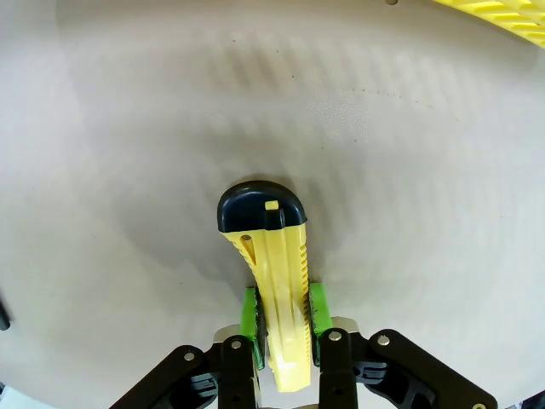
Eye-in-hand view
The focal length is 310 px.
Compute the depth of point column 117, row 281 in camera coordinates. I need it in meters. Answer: 0.152 m.
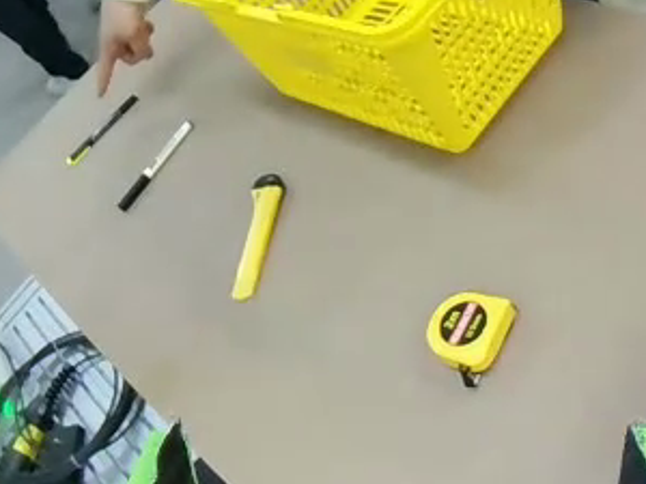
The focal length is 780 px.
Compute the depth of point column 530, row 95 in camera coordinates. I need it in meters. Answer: 0.738 m.
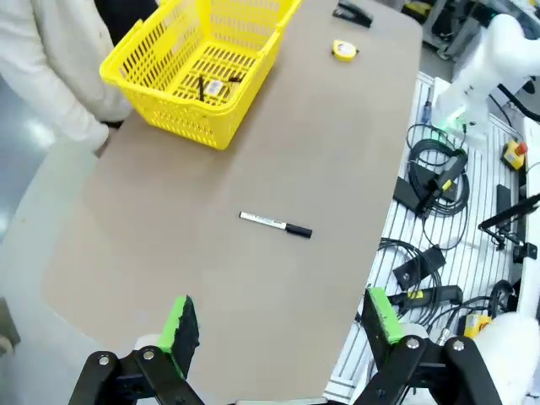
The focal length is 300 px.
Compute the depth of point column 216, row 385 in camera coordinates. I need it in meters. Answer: 0.470 m.
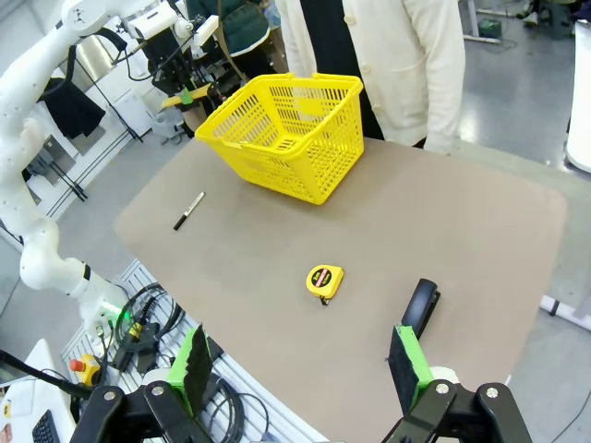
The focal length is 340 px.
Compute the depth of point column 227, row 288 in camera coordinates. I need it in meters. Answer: 0.760 m.
